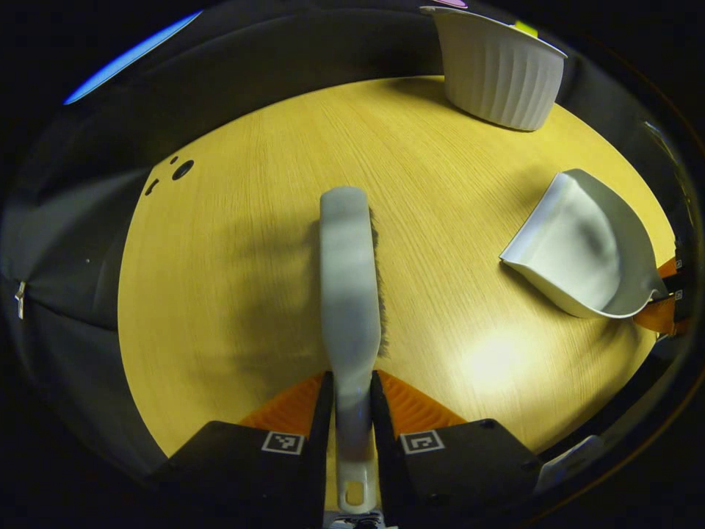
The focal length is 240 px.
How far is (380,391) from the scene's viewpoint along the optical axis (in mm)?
113

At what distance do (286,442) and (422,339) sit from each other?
0.460 ft

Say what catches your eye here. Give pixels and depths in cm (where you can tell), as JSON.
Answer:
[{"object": "small broom", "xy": [347, 279], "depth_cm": 13.4}, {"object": "white ribbed garbage bin", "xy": [499, 70]}, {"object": "dustpan", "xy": [582, 250]}, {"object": "yellow wooden desktop", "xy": [241, 279], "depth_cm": 21.8}]

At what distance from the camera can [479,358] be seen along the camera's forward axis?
16.1cm

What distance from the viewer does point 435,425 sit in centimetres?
7.7

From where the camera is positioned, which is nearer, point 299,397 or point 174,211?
point 299,397

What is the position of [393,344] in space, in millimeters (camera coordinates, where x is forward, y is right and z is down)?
(177, 34, 73)

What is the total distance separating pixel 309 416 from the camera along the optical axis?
0.290 ft

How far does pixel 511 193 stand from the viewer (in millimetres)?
211

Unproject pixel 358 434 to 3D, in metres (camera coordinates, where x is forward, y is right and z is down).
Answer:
(0.102, 0.005, 0.111)

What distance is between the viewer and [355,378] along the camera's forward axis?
0.12 metres

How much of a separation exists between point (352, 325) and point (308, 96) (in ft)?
1.58

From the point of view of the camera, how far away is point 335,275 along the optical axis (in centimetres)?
13.6

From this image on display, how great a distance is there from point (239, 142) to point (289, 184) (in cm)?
18.1

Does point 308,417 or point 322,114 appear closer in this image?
point 308,417

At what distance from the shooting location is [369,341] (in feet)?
0.40

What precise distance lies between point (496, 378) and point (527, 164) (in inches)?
11.45

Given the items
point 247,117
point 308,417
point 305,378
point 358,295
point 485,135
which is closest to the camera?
point 308,417
